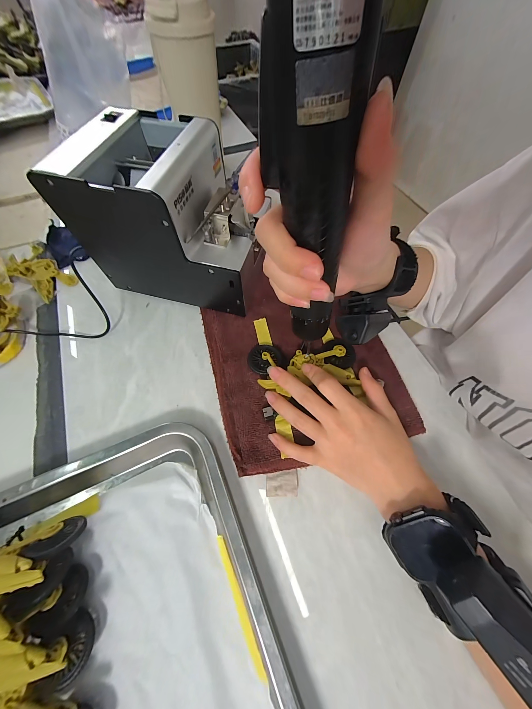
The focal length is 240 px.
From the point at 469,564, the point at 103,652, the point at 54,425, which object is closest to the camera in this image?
the point at 469,564

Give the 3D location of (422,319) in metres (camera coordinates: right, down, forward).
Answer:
(0.200, -0.044, 0.309)

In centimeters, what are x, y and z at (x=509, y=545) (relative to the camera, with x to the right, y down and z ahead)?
(21.5, 16.9, 21.3)

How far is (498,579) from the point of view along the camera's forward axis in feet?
0.468

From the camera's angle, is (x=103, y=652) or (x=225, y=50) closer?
(x=103, y=652)

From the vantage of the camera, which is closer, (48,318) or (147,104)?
(48,318)

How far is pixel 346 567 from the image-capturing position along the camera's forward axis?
0.206m

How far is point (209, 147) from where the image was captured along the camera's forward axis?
9.41 inches

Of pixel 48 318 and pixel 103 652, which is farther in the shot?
pixel 48 318

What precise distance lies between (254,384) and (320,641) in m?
0.210

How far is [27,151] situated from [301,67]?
68.4 centimetres

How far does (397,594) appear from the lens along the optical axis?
19.8 centimetres

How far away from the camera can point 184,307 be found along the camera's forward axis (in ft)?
1.034

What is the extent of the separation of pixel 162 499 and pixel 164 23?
0.527m

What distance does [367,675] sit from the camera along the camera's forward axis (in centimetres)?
17.7

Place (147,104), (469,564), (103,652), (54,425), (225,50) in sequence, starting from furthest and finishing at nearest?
(225,50)
(147,104)
(54,425)
(103,652)
(469,564)

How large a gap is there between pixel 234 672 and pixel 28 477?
239 mm

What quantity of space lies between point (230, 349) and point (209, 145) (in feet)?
0.674

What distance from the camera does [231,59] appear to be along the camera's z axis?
40.95 inches

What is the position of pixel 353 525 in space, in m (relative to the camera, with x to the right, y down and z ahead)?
(0.079, 0.154, 0.218)

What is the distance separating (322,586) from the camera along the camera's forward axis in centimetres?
19.9

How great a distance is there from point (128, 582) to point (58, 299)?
0.328 metres

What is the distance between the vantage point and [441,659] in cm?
18.4
